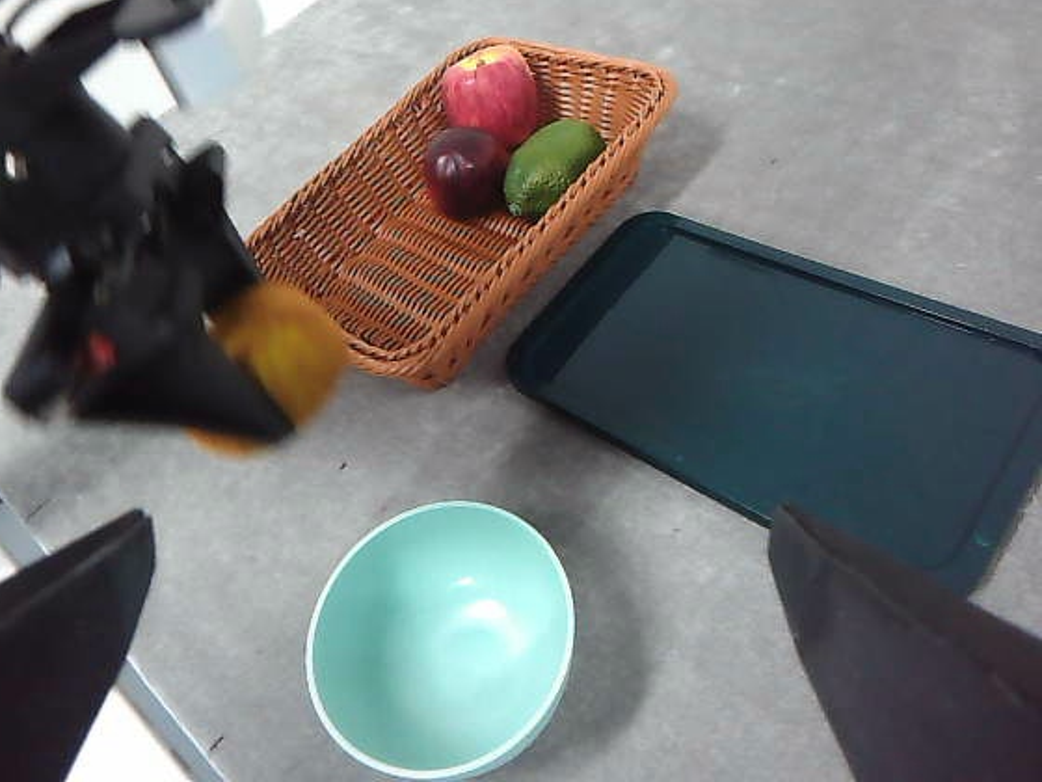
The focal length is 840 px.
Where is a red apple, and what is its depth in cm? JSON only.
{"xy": [490, 92], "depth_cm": 59.1}
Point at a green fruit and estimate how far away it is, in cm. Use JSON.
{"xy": [551, 159], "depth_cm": 54.3}
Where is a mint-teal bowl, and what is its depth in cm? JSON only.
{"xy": [440, 641], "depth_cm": 41.2}
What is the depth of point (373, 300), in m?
0.577
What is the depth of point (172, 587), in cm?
48.1
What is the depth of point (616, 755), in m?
0.365
